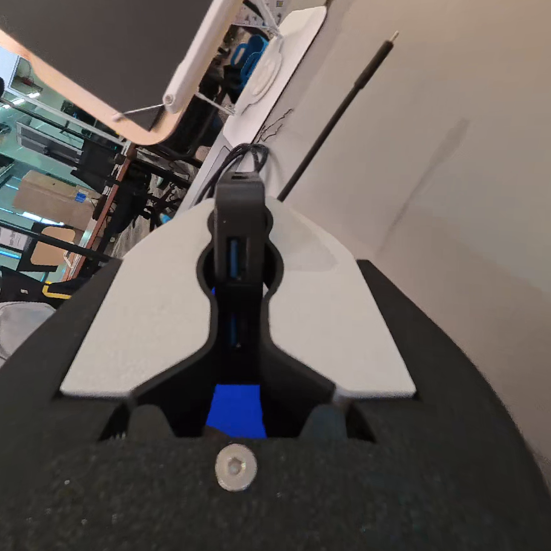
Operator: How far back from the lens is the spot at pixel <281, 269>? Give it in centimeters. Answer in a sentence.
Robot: Along the camera's viewing axis, the spot at pixel <281, 269> is 9.2 centimeters out.
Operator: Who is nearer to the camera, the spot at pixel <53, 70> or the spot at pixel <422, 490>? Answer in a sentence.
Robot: Comparing the spot at pixel <53, 70> with the spot at pixel <422, 490>, the nearer to the camera is the spot at pixel <422, 490>.
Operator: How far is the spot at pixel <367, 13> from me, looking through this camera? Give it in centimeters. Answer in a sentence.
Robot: Relative to the camera, the spot at pixel <367, 13> sits at a depth of 34.1 centimeters.
